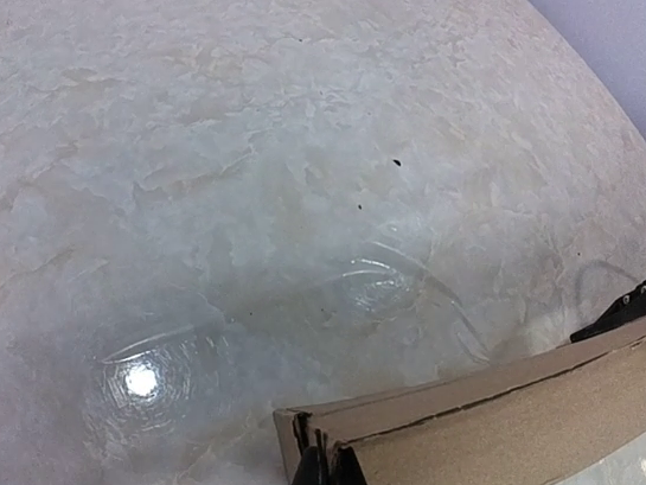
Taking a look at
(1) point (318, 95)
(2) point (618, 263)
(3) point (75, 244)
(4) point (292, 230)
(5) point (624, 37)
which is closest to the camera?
(3) point (75, 244)

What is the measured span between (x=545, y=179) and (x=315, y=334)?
26.7 cm

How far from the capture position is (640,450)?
0.25 metres

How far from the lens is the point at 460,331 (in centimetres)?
25.3

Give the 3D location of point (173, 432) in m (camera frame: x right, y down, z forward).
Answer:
(-0.074, 0.093, 0.184)

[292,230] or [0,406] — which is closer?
[0,406]

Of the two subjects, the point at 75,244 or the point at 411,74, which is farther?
the point at 411,74

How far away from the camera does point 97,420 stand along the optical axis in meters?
0.17

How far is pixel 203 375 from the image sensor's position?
0.658ft

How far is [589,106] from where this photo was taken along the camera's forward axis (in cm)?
45.4

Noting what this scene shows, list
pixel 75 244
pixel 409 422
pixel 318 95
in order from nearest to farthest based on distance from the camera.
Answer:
pixel 409 422 < pixel 75 244 < pixel 318 95

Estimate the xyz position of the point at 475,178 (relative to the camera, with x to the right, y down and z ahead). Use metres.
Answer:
(0.122, -0.052, 0.317)

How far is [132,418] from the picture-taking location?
18.1cm

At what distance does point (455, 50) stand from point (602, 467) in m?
0.41

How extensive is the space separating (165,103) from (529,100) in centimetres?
36.4

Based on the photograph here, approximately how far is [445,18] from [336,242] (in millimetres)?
340

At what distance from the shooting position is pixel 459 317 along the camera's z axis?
258 mm

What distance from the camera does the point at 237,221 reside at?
9.59 inches

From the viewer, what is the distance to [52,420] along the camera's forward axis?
16.7cm

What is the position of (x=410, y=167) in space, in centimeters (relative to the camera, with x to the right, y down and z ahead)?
(6.4, -5.5, 30.1)

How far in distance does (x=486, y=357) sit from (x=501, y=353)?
14 millimetres

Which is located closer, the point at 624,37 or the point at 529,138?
the point at 529,138

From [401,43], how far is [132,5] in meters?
0.25
